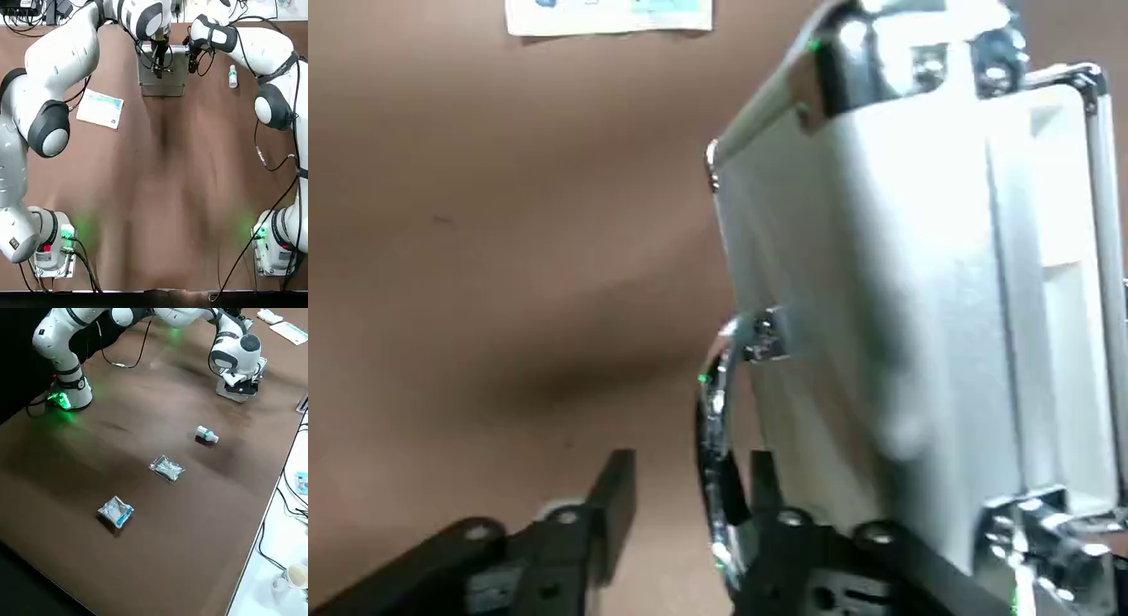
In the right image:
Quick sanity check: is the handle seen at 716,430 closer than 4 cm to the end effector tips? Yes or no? yes
